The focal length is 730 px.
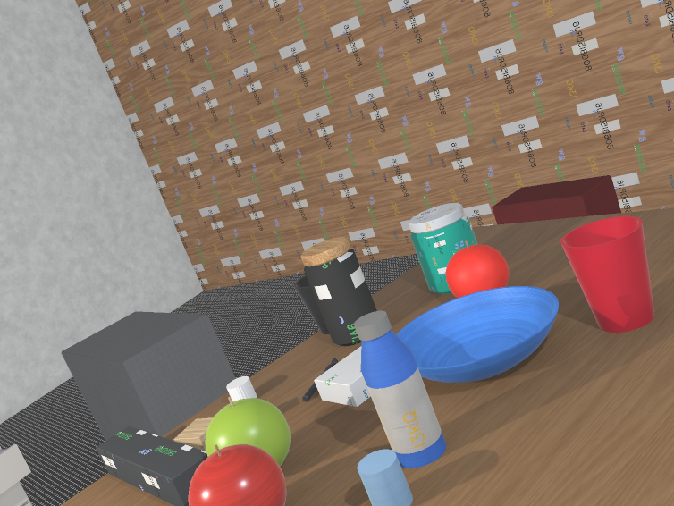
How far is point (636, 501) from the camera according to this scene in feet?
1.633

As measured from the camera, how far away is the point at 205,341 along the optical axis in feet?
7.013

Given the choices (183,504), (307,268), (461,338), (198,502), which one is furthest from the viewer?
(307,268)

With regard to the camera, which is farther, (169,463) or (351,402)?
(351,402)

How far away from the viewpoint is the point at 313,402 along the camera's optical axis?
844 millimetres

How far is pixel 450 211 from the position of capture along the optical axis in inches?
39.44

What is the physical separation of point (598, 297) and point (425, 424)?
233mm

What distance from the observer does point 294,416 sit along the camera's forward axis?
2.719 ft

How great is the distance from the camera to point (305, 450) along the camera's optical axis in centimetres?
74.3

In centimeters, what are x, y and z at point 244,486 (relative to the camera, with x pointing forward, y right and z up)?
(59.2, -7.5, -19.1)

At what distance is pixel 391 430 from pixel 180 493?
22.7 cm

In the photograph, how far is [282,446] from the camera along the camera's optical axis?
700 mm

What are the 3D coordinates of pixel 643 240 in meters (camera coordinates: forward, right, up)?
(0.712, 0.300, 0.012)

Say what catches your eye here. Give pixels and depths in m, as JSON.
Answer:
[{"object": "bottle", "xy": [399, 392], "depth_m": 0.619}, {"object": "cap", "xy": [240, 389], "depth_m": 0.905}, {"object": "box", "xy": [152, 464], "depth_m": 0.750}, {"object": "jar", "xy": [440, 240], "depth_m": 0.992}]

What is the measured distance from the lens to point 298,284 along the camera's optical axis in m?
1.061

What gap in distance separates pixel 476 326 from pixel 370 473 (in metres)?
0.314

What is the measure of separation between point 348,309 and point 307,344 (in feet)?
0.390

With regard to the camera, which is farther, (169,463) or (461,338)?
(461,338)
